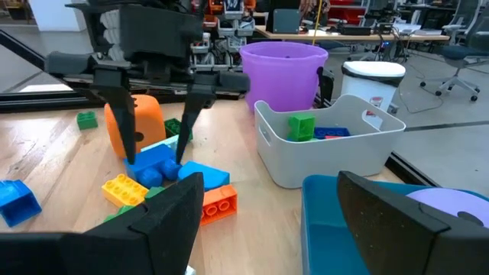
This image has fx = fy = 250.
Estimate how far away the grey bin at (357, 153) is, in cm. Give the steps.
Actual size ≈ 20.1 cm
Opposite edges: (256, 146), (400, 135)
Size in pixels = sqrt((400 - 256)^2 + (146 - 135)^2) = 144 px
Distance = focal length * actual size / size in pixels = 250 * 20.1 / 144 = 34.9 cm
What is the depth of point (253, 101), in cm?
52.2
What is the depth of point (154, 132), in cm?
38.6
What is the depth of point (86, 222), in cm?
28.5
